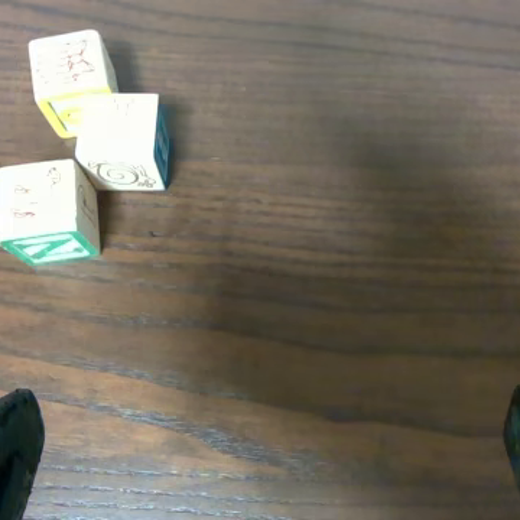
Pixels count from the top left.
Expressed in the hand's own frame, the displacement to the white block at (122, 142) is 5.5 cm to the left, 3.7 cm up and 11.0 cm forward.
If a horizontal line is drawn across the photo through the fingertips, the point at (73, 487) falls below it.
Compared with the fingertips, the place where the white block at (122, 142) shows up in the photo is higher.
